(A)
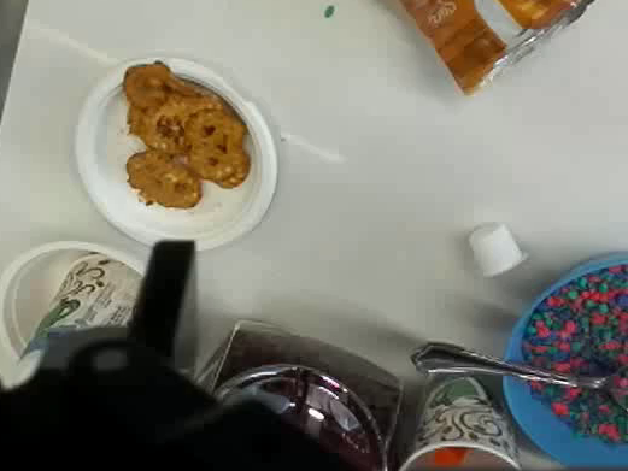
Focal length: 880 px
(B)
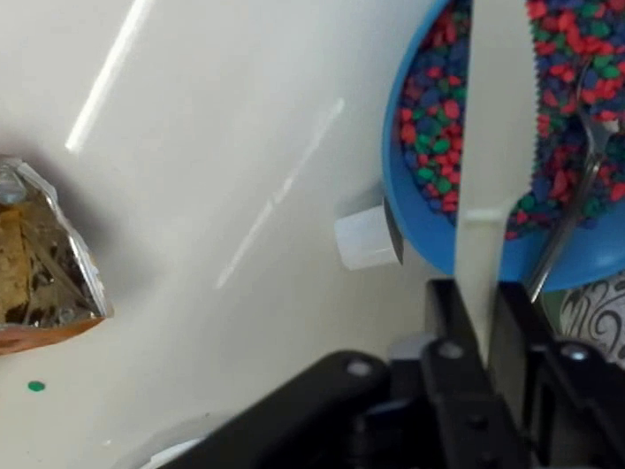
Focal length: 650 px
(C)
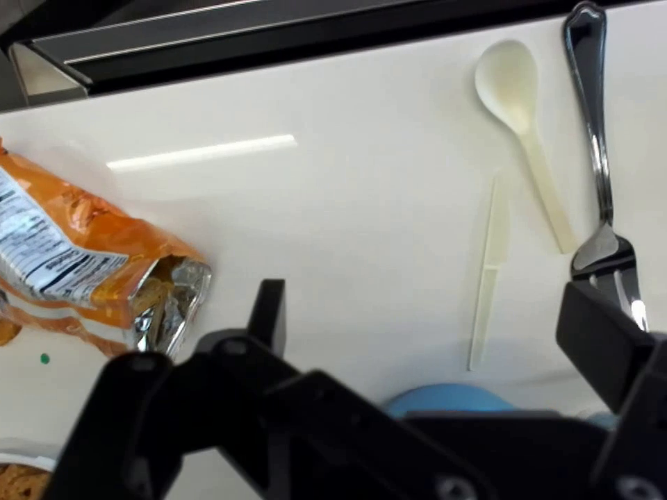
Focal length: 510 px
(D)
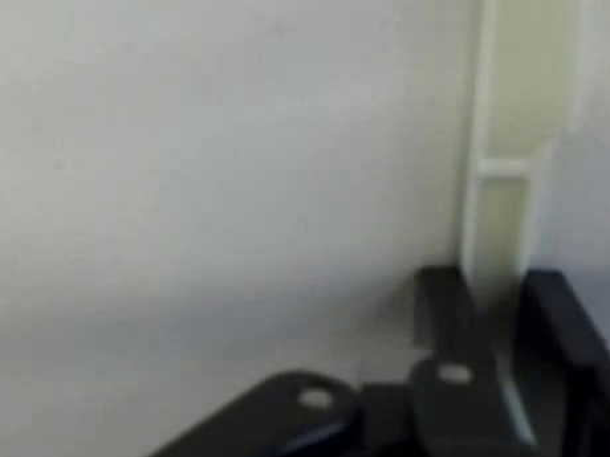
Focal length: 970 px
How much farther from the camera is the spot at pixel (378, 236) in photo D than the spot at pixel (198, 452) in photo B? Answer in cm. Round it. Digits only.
8
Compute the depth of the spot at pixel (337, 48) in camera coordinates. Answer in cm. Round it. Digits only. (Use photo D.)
16
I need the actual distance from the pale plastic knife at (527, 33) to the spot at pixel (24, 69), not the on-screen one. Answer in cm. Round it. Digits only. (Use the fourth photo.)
8
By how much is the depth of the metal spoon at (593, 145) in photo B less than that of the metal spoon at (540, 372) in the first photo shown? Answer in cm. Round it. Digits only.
36
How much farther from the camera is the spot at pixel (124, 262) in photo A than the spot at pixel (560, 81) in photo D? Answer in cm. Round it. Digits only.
54
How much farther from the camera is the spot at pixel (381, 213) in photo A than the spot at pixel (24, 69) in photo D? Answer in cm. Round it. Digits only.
48
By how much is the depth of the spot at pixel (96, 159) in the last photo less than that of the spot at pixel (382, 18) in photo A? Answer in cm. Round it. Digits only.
41
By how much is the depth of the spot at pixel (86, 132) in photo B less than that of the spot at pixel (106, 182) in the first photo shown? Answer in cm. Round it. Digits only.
37
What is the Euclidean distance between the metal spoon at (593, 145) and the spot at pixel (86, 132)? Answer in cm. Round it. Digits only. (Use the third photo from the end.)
22
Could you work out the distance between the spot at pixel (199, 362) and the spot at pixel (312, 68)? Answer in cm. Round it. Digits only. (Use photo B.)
20
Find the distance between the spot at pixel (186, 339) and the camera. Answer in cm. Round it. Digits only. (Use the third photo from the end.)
39
